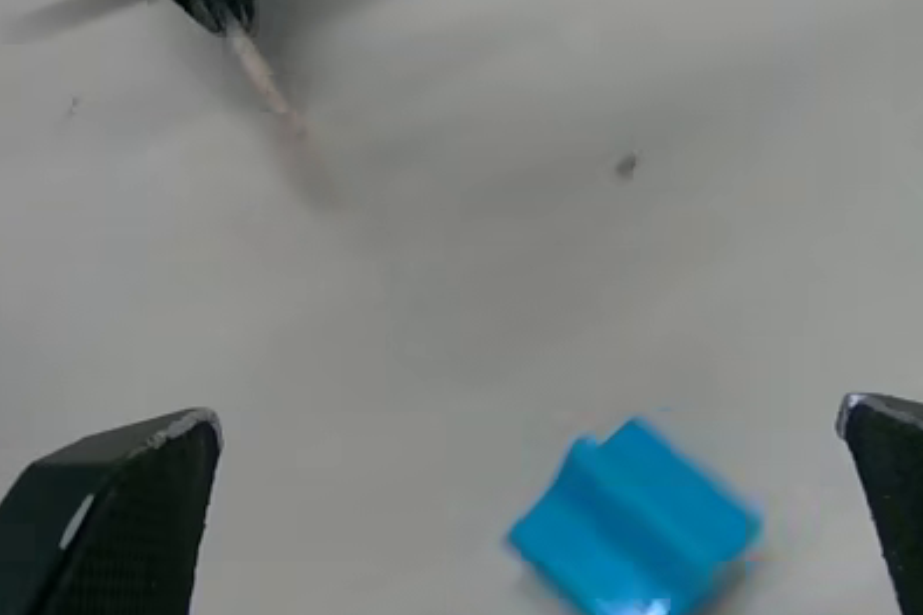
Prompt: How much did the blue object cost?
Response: The photo can't show what the blue object cost.

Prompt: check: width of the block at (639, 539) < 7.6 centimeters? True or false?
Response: true

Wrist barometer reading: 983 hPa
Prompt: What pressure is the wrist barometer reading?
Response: The wrist barometer reads 983 hPa.

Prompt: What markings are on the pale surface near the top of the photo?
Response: It has a few small dark specks or smudges on it.

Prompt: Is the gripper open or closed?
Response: Open

